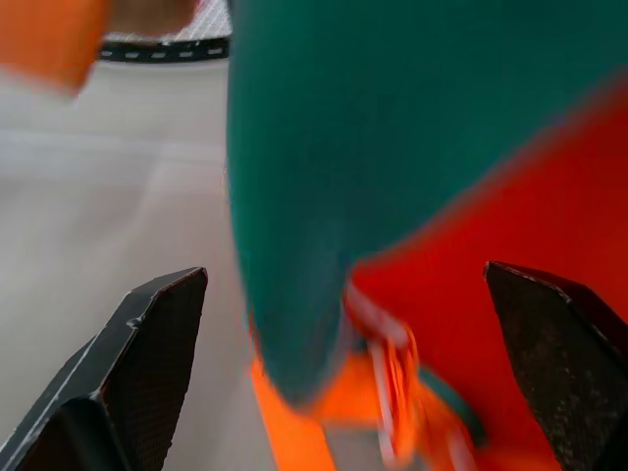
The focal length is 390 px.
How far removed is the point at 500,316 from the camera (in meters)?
0.097

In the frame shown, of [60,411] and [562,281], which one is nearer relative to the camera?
[60,411]

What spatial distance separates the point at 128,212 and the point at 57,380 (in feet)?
0.780

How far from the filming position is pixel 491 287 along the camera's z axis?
0.334 feet

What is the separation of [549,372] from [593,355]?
14 millimetres

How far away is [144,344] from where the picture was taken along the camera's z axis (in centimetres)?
6.8

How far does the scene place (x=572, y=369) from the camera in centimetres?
7.0

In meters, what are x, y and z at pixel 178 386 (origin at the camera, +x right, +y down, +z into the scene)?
(-0.027, 0.031, 0.080)

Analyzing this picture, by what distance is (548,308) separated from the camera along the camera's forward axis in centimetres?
7.6

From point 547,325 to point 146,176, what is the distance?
0.293 m

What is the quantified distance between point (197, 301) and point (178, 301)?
1.2 cm

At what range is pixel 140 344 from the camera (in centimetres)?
6.7

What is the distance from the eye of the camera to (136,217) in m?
0.272

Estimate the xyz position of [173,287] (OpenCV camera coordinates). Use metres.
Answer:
(-0.028, 0.011, 0.081)

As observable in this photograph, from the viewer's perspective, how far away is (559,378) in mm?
74

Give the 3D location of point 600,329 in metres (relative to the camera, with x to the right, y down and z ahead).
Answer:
(0.050, 0.016, 0.065)

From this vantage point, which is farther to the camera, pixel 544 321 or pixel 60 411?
pixel 544 321

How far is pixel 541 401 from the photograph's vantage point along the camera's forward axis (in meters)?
0.080
